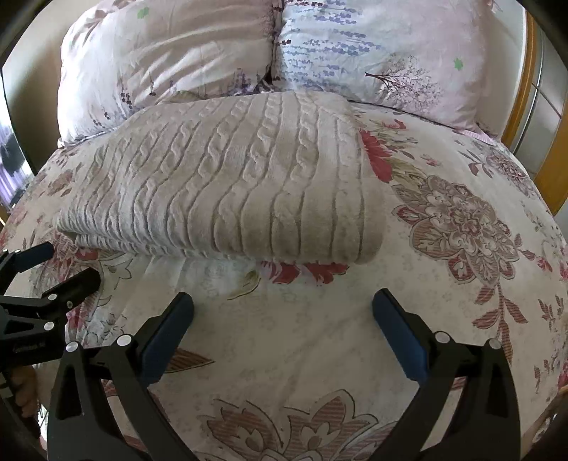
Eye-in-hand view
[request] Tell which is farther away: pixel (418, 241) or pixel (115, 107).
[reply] pixel (115, 107)
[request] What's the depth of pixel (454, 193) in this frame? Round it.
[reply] 17 cm
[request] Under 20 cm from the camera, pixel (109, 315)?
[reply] yes
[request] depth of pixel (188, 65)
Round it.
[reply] 24 cm
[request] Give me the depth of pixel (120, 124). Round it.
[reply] 30 cm
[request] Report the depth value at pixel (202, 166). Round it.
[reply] 12 cm
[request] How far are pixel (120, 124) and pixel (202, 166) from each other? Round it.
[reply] 36 cm
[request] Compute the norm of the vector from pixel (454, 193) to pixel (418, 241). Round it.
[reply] 10 cm
